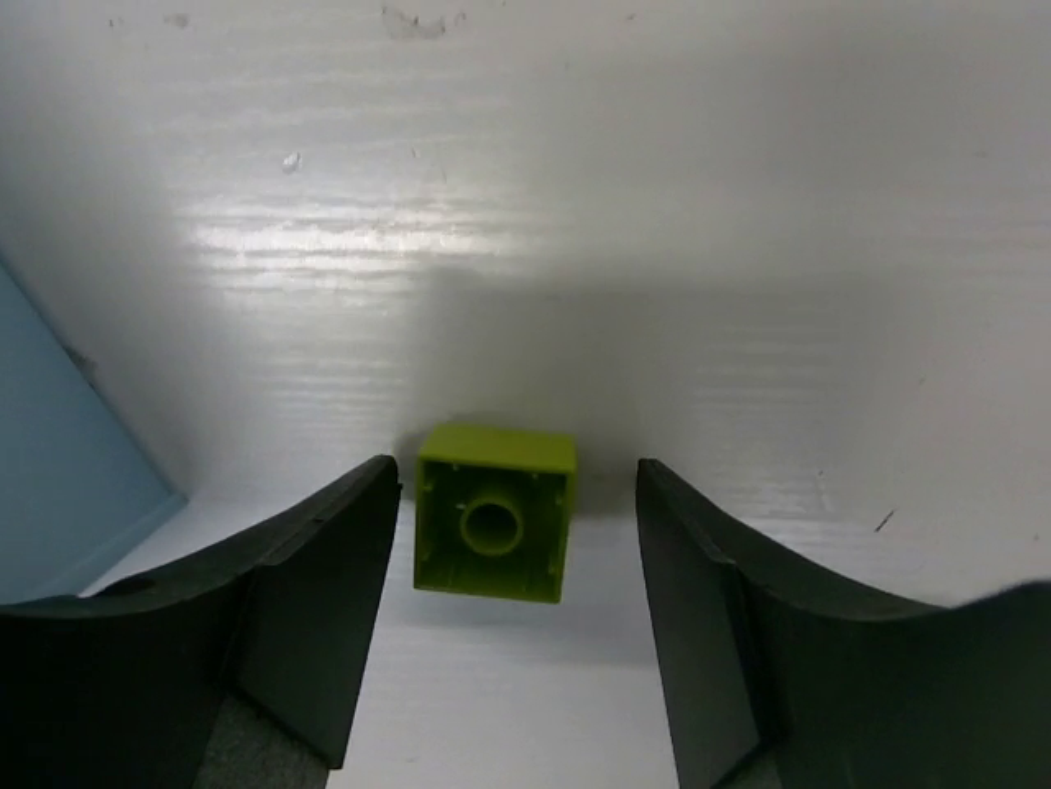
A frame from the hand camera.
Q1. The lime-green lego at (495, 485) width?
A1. Around 3.2cm, I'd say.

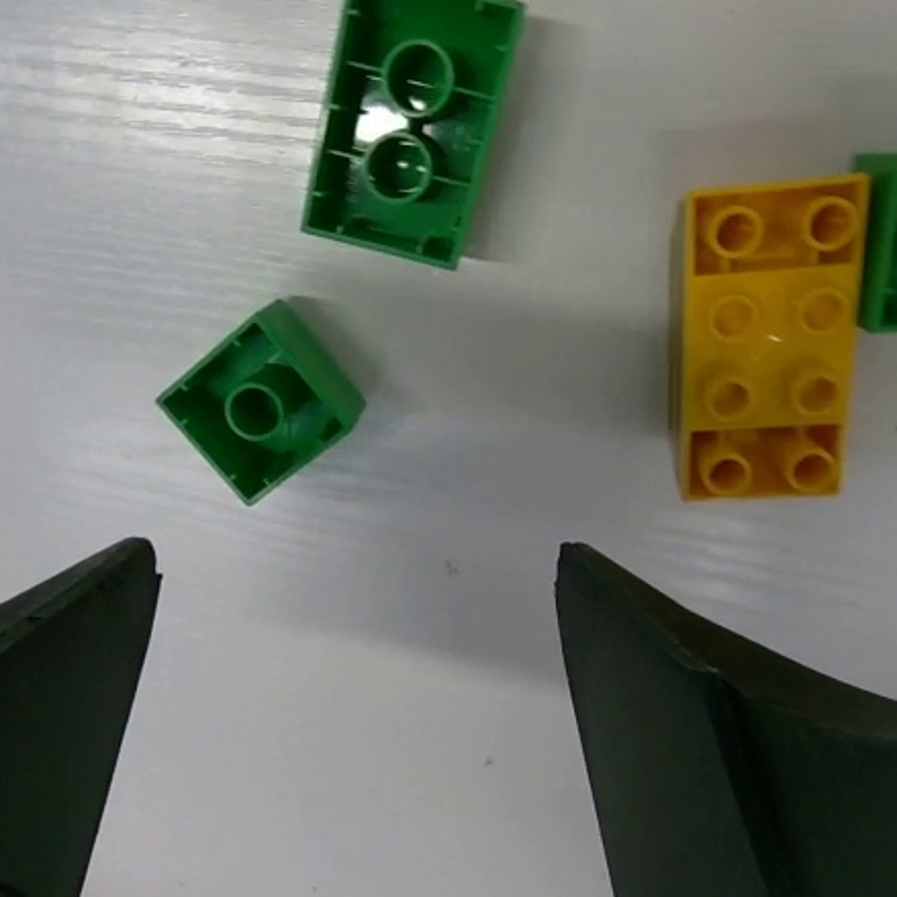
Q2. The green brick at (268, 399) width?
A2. Around 3.5cm, I'd say.

